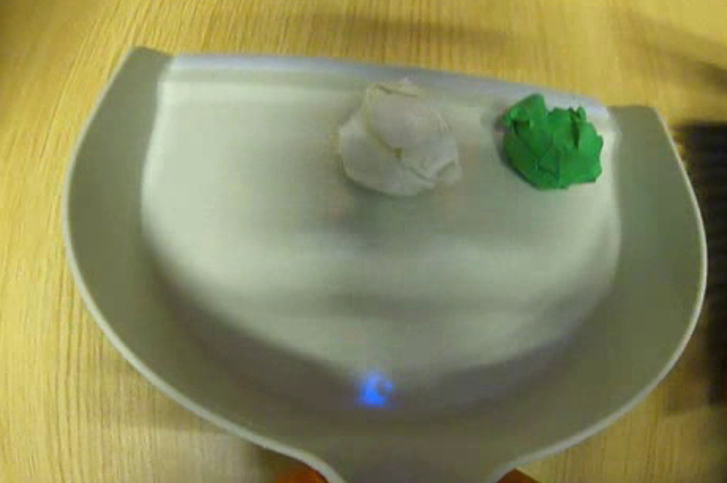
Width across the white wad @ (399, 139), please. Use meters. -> 0.040 m.
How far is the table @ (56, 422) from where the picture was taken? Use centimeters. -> 14.4 cm.
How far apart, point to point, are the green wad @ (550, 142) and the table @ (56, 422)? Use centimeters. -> 22.0 cm.
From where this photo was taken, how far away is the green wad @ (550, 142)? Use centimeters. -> 17.3 cm.
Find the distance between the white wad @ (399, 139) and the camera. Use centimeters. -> 16.0 cm.
